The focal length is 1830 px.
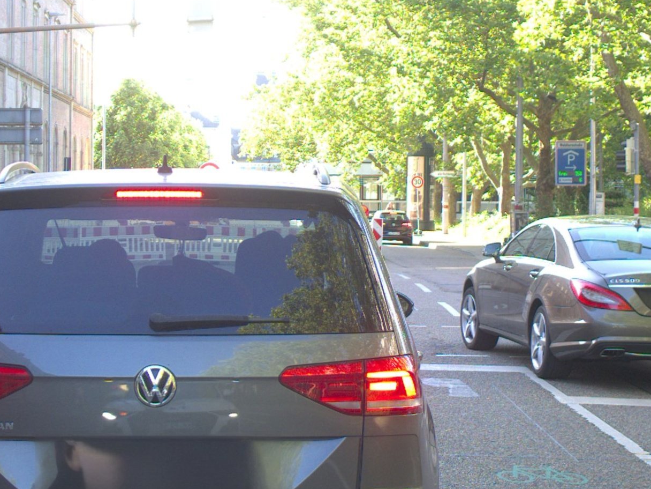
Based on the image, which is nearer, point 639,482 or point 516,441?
point 639,482

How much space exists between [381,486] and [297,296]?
613 mm

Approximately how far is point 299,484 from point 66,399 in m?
0.73

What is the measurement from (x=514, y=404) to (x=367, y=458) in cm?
891

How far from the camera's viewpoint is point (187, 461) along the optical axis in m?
5.31

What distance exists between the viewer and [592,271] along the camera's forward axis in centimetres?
1520

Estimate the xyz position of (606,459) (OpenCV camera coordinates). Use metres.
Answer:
(1.71, 1.30, 11.26)

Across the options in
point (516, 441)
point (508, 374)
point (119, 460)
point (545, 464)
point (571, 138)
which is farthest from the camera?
point (571, 138)

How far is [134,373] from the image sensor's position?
5.35 metres

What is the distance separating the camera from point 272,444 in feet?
17.5

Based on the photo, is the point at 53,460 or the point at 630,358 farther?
the point at 630,358

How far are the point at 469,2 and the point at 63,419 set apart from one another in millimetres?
54111

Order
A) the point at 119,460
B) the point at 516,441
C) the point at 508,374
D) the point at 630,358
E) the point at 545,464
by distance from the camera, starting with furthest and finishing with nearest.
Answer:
1. the point at 508,374
2. the point at 630,358
3. the point at 516,441
4. the point at 545,464
5. the point at 119,460

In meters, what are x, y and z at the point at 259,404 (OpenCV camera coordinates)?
(-0.19, 0.46, 5.35)

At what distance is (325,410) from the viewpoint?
17.6 ft

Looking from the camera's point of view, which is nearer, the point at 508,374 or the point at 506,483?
the point at 506,483

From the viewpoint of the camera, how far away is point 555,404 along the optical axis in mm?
14239

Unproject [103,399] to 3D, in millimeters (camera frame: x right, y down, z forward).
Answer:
(-636, 442, 5245)

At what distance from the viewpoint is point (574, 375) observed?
1580 centimetres

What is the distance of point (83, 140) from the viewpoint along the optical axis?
258 feet

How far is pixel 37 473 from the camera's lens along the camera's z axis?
209 inches

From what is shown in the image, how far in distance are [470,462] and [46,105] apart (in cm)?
5703

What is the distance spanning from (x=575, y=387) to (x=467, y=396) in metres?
1.38
